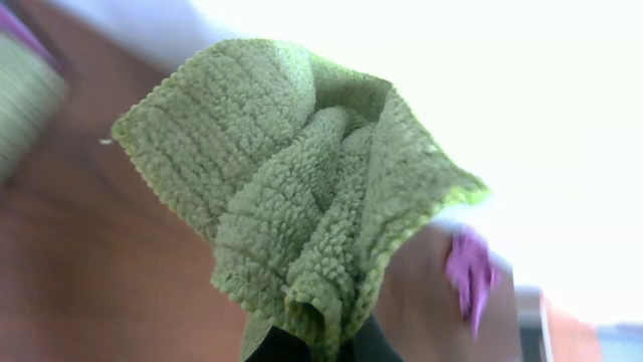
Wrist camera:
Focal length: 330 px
hey which is further back, pixel 170,284 or pixel 84,227
Answer in JSON.
Answer: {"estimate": "pixel 170,284"}
Tell me the distance from the viewpoint to pixel 112,226. Answer in millimetres. A rough figure will do. Answer in JSON.
Answer: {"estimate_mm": 242}
is the camera less than 500mm away from pixel 133,316
Answer in JSON.
Answer: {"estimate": true}
